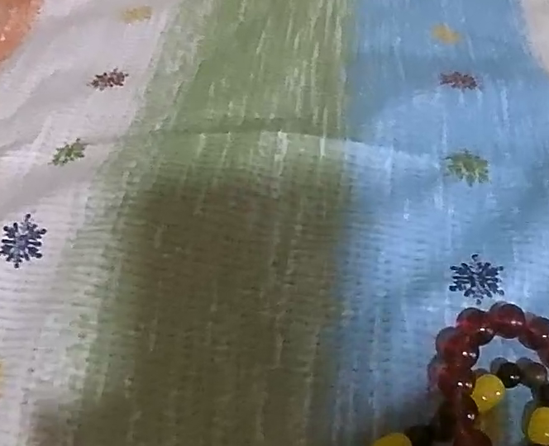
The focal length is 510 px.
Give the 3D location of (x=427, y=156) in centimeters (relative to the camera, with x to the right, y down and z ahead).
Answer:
(6.8, -3.2, 22.3)

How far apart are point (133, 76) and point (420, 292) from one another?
0.19 m

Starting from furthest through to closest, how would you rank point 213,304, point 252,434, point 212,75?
point 212,75 → point 213,304 → point 252,434

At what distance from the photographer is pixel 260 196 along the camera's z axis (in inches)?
8.30

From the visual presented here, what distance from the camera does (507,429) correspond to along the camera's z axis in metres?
0.15

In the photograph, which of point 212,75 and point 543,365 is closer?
point 543,365

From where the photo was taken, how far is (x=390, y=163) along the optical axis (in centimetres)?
22.1

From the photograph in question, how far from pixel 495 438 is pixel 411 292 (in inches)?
2.49

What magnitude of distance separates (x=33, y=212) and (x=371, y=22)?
211 mm

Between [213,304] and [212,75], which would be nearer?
[213,304]

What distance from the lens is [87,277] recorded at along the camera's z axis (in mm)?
190

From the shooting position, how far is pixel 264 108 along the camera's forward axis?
0.24 metres

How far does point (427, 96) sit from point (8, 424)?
0.780 feet

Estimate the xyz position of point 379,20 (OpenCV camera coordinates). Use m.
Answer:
(0.059, -0.126, 0.287)

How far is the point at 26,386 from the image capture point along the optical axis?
166 millimetres

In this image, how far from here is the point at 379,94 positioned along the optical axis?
247mm

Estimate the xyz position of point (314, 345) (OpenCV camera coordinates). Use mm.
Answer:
(14, 43, 175)

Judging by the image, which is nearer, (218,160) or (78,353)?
(78,353)

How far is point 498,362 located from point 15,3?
0.41 metres

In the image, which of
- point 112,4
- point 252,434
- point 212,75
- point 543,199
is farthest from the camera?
point 112,4

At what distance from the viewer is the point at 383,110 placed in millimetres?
240

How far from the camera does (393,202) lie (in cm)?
20.9

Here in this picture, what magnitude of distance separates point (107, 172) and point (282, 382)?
0.405 ft
